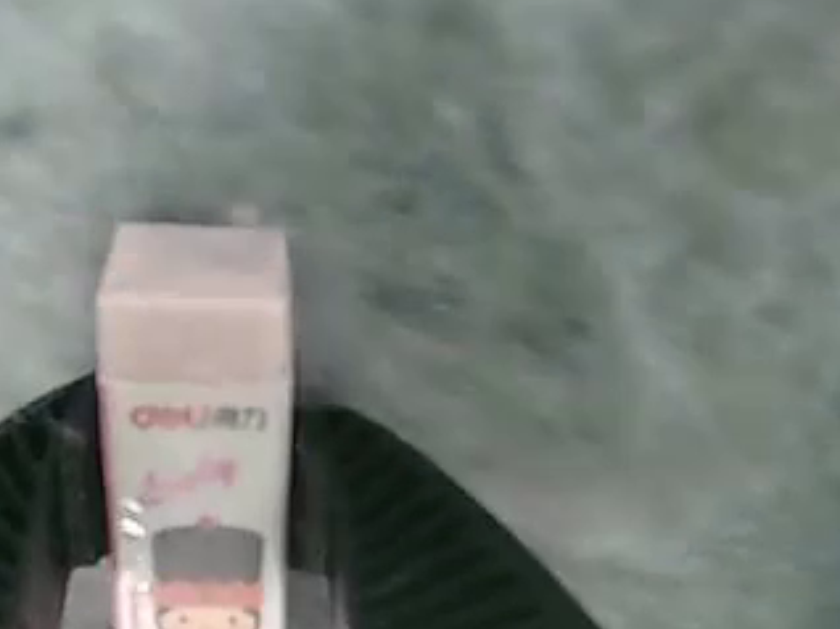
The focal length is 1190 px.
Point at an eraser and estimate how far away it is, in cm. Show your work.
Location: (196, 299)
Opposite edges: (112, 514), (283, 514)
Size in the image = 283 - 112 = 171 px
Real size ≈ 1.7 cm
Depth = focal length × real size / size in the image = 1190 × 1.7 / 171 = 11.8 cm
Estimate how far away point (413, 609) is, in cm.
9.8
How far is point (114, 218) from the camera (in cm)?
12.6
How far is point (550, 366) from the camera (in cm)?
13.2
